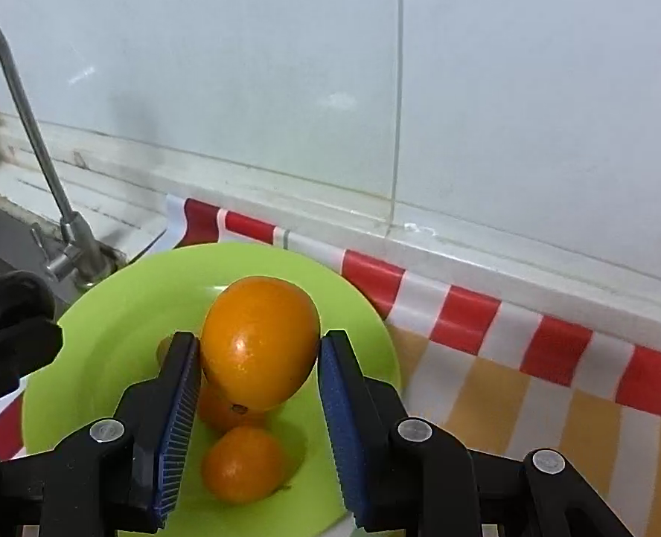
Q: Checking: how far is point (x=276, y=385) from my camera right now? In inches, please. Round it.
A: 5 inches.
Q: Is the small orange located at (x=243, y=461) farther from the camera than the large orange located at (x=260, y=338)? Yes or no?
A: Yes.
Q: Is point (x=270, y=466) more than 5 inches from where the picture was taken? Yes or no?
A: Yes.
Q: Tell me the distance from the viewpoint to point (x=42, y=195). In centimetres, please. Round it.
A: 41 centimetres.
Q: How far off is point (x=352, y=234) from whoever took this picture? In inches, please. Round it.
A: 12 inches.
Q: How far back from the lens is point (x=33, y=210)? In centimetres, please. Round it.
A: 39 centimetres.
